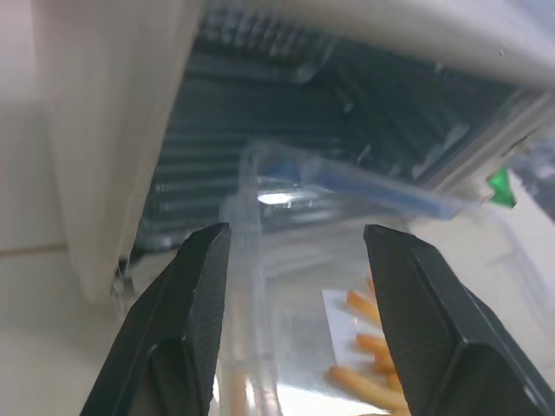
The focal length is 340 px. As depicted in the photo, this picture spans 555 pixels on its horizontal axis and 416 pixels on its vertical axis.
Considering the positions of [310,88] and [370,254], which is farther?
[310,88]

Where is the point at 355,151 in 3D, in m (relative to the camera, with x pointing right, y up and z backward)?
(0.073, 0.055, -0.318)

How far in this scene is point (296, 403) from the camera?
0.191 metres

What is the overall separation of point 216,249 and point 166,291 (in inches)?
0.75

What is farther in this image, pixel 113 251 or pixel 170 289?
pixel 113 251

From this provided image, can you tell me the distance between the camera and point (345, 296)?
246 millimetres

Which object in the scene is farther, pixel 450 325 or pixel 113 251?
pixel 113 251

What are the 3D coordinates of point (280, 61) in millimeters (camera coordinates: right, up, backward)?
(3, 147, -335)

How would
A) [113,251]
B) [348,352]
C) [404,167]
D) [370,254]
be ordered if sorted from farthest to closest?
[404,167]
[348,352]
[113,251]
[370,254]

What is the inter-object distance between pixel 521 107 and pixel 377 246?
0.228 m

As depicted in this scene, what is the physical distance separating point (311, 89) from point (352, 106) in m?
0.046

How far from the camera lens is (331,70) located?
0.359 metres

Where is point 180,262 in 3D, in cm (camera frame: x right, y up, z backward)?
(-2.1, -1.1, -7.3)

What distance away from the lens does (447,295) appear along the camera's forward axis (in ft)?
0.207

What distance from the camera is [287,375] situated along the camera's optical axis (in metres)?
0.200

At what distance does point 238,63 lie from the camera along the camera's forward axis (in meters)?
0.317

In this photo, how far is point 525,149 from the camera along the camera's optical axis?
24.7 cm

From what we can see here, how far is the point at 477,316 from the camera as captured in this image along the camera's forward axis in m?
0.061

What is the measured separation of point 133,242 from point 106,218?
18mm

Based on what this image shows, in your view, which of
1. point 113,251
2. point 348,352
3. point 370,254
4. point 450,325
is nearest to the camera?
point 450,325

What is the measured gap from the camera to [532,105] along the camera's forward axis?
0.236 meters

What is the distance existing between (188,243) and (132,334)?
0.083 ft

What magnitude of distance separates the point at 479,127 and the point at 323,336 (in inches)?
7.94
